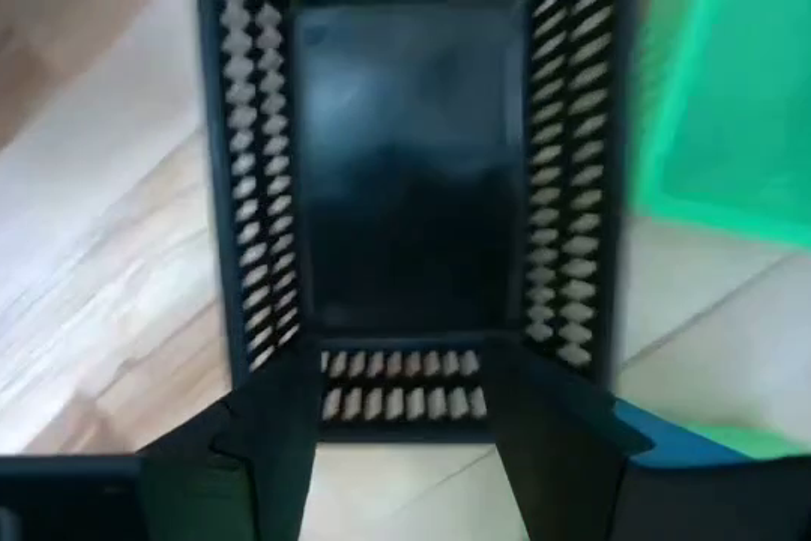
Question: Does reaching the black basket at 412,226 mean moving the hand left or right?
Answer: right

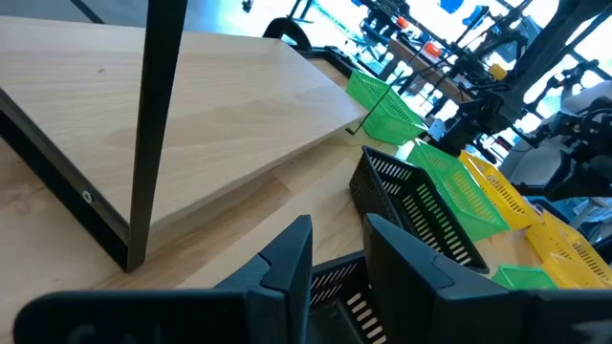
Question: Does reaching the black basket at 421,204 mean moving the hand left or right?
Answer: right

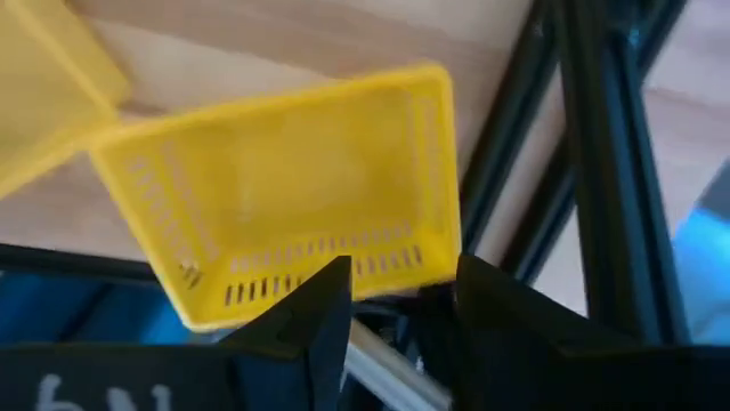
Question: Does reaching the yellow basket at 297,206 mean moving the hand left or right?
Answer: left

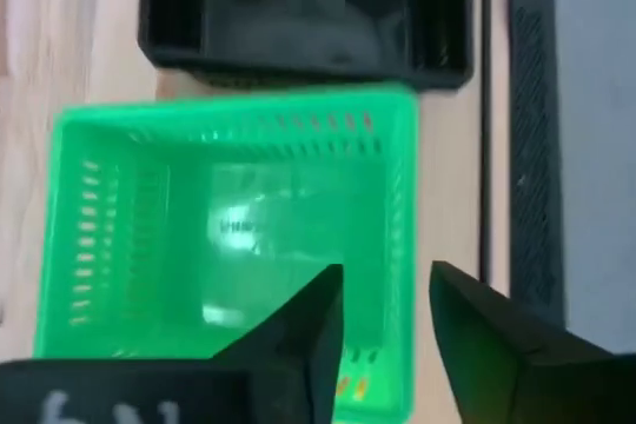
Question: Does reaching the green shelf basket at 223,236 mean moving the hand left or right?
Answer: left

